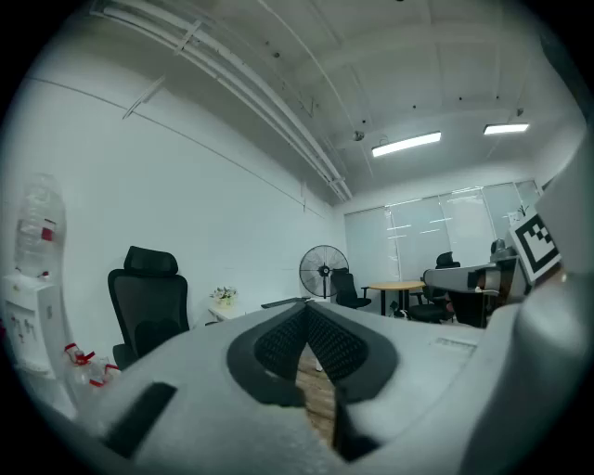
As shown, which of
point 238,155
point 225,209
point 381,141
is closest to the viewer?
point 225,209

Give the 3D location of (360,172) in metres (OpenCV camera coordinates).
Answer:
(1.513, -1.597, 3.152)

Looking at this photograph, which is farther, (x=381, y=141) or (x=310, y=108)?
(x=381, y=141)

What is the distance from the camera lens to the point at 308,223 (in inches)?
93.15

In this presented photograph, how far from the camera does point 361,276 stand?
2.710 m

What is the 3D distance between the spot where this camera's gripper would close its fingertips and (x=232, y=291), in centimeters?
107.5

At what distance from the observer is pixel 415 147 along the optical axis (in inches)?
93.54

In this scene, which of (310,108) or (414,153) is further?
(414,153)

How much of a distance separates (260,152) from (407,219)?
9.489ft

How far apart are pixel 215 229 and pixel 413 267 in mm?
3126

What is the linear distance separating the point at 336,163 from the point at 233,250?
2.876 m

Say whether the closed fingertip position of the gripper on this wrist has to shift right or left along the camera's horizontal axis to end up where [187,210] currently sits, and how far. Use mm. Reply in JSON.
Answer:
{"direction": "left", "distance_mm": 871}

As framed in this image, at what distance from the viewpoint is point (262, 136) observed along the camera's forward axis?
5.608 feet

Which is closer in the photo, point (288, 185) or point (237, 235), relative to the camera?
point (237, 235)

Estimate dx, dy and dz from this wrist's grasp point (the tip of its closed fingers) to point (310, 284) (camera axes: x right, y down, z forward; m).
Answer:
(0.147, 0.645, 1.846)

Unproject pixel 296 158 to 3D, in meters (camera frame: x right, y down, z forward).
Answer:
(-0.059, -1.453, 2.408)

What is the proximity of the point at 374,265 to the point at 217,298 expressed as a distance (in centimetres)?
273.6

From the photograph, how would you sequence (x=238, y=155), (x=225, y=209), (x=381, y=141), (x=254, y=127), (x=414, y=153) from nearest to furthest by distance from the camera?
1. (x=225, y=209)
2. (x=238, y=155)
3. (x=254, y=127)
4. (x=381, y=141)
5. (x=414, y=153)

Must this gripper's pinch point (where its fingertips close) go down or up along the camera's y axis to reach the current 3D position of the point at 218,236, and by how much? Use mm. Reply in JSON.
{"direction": "up", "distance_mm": 53}

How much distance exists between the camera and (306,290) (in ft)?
6.630

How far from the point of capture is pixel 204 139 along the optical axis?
1.026 meters

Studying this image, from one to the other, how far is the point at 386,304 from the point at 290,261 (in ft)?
6.747

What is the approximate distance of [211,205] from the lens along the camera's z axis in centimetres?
107.0

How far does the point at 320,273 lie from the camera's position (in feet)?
6.599

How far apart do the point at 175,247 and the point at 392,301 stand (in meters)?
3.181

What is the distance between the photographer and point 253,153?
61.13 inches

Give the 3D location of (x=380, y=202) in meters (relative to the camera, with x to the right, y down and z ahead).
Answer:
(1.766, -0.728, 2.758)
